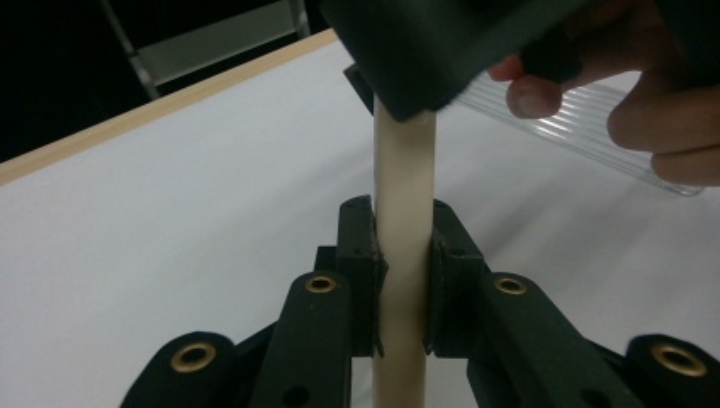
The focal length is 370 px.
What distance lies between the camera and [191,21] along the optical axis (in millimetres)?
1685

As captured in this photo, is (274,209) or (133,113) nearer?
(274,209)

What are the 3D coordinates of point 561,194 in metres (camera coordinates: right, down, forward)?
(0.124, -0.006, 0.226)

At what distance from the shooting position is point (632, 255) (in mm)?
189

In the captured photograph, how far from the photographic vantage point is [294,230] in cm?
23.2

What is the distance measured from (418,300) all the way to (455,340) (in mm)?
12

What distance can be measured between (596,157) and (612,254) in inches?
3.23

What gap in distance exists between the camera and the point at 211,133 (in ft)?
1.08

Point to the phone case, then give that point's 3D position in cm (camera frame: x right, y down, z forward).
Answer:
[405, 170], at (1.0, -0.7, 8.2)

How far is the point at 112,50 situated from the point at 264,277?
66.08 inches

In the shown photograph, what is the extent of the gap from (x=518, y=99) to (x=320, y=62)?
1.023ft

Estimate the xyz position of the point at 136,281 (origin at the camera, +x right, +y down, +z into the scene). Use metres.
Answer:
(-0.134, 0.046, 0.219)

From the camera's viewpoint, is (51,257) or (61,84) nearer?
(51,257)

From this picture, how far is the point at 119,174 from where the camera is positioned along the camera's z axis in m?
0.30

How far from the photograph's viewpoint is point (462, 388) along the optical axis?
0.509 feet

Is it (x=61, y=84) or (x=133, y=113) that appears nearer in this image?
(x=133, y=113)

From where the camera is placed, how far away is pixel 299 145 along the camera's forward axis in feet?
0.98

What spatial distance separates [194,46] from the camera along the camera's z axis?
5.496 ft
